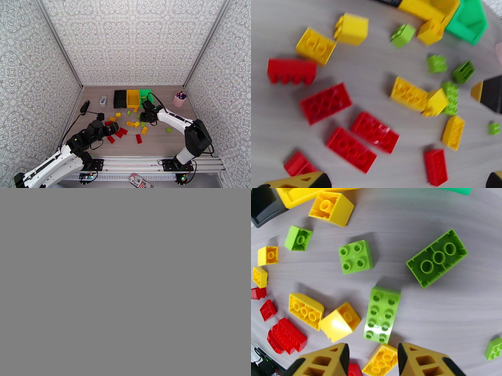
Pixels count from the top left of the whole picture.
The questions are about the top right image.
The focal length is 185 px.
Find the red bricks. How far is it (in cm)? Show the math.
Position in the image: (374, 131)
Opposite edges: (368, 143), (382, 122)
Span in pixels = √((382 - 368)² + (143 - 122)²) = 25 px
Actual span ≈ 3.4 cm
Depth = focal length × actual span / span in pixels = 185 × 3.4 / 25 = 25.2 cm
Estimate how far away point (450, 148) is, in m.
0.372
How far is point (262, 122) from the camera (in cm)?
17.2
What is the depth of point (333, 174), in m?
0.219
